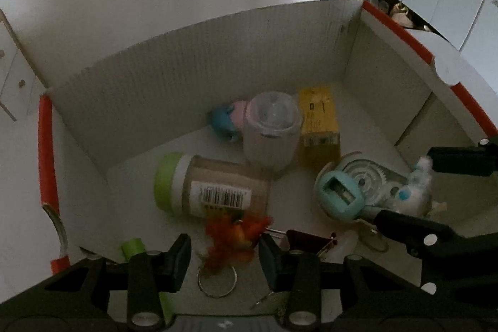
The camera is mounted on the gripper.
(1) What width must the gripper clear to close on the small jar at x=190, y=185?
a: 4 centimeters b: 7 centimeters
Solution: a
(2) How far from the camera would you say the box at x=319, y=143 is?
a: 66 centimeters b: 18 centimeters c: 35 centimeters
Solution: b
(3) What's the biggest dimension of the small jar at x=190, y=185?
a: 13 centimeters b: 8 centimeters c: 20 centimeters
Solution: b
